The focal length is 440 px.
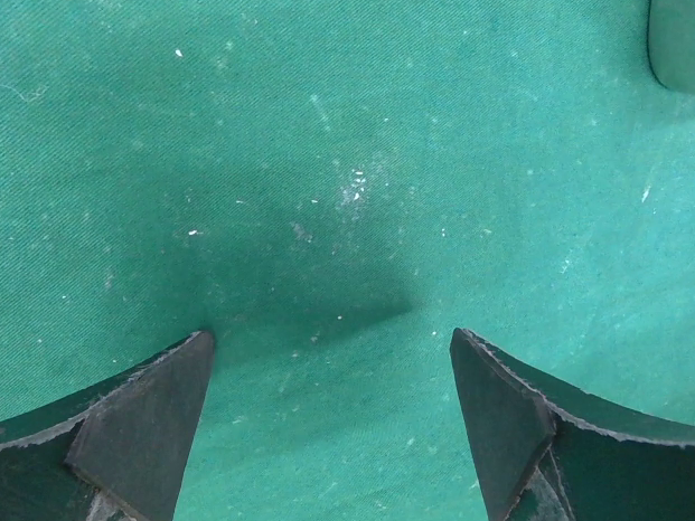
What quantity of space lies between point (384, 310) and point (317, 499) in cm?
9.6

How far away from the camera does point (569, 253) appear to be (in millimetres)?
181

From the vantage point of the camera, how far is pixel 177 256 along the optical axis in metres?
0.139

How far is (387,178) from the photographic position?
5.81 inches

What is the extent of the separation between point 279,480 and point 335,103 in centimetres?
15.2

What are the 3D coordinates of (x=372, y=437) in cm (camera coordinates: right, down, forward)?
(1.1, 7.7, 18.9)

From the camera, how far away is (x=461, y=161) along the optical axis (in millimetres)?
153

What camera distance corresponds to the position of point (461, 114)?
5.75 inches

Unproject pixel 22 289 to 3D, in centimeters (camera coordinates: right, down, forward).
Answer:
(-9.6, 0.8, 13.0)

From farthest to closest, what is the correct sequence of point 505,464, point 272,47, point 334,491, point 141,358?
point 334,491, point 141,358, point 272,47, point 505,464

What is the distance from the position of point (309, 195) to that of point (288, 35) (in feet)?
0.154

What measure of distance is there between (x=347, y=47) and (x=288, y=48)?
18mm

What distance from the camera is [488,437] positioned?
11.0 centimetres

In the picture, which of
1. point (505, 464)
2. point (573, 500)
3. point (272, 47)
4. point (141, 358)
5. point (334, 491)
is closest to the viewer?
point (573, 500)

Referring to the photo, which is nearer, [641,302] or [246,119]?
[246,119]

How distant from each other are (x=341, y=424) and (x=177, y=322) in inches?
3.17

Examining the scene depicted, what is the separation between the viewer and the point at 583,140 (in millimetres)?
162

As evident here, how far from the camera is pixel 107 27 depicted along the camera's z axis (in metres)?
0.112

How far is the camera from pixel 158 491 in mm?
107

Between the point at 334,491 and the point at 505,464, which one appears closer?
the point at 505,464

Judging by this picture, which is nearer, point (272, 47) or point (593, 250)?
point (272, 47)

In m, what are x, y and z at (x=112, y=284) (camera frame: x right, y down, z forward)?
(-0.073, 0.007, 0.136)

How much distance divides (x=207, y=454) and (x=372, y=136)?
5.29 inches
